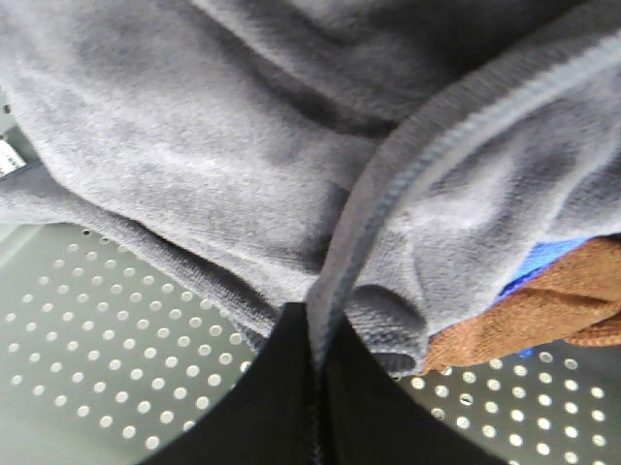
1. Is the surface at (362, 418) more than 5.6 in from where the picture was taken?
Nope.
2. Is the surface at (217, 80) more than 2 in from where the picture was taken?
Yep.
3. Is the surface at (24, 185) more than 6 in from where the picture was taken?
Yep.
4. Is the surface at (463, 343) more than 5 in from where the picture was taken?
Yep.
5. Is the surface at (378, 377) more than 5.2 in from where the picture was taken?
Nope.
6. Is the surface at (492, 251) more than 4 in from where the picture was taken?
Yep.
